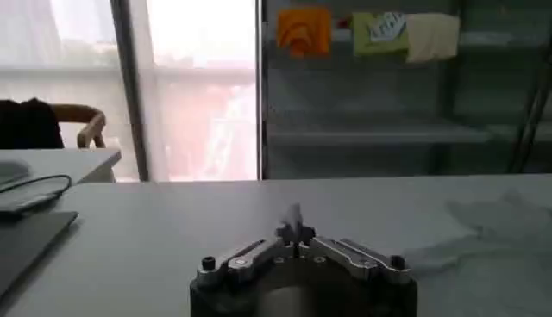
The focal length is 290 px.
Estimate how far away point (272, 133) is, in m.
1.08
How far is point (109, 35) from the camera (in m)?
1.46
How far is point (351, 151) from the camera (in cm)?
146.1
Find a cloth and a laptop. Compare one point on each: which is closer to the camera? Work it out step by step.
Cloth: pixel (305, 22), depth ≈ 91.8 cm
Laptop: pixel (31, 234), depth ≈ 34.5 cm
Compare the depths: 34.5 < 91.8
Closer: laptop
